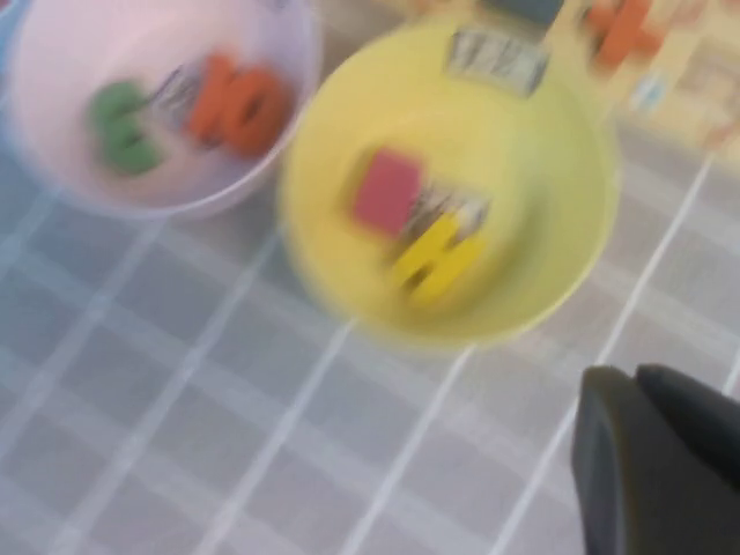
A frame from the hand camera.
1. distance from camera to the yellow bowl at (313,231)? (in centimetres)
27.8 centimetres
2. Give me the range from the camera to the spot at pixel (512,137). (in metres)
0.300 metres
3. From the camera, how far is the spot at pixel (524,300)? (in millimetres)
268 millimetres
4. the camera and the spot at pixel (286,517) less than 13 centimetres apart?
no
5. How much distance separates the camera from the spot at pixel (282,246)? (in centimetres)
30.4 centimetres
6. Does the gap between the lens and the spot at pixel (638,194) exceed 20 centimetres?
yes
